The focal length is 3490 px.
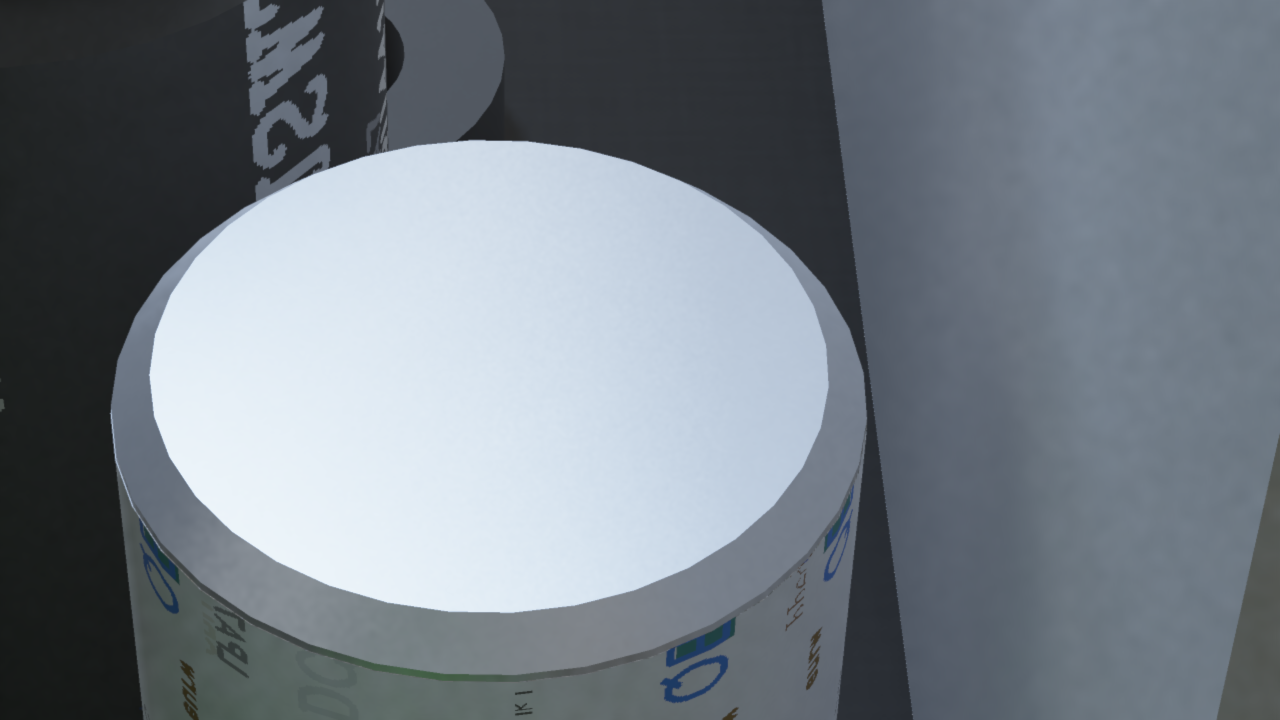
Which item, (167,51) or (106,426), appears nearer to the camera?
(167,51)

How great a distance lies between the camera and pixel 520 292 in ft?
1.137

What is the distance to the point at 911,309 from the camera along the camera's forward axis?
450 mm

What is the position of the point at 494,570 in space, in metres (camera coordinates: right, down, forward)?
(-0.013, 0.019, 0.320)

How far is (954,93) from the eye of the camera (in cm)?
40.9

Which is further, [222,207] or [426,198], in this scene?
[222,207]

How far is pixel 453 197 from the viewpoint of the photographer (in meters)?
0.357

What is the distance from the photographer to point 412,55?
0.517 metres

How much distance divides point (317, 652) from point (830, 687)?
61mm

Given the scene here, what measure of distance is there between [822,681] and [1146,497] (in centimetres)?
6.3

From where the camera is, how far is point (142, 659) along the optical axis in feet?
1.152

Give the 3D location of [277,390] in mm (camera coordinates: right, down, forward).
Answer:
(-35, 3, 336)

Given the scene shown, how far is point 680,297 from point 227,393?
1.82 inches

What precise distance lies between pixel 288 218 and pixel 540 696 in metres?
0.063

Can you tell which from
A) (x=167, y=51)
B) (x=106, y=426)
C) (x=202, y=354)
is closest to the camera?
(x=202, y=354)

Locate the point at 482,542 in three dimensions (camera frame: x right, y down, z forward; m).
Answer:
(-0.015, 0.017, 0.322)

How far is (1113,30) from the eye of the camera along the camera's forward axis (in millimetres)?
308

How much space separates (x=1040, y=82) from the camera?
1.141ft

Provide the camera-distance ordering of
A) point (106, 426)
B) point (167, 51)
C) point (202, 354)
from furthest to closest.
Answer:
1. point (106, 426)
2. point (167, 51)
3. point (202, 354)

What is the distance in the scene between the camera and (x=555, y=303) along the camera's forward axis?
1.134 feet

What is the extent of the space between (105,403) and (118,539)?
2.3 centimetres
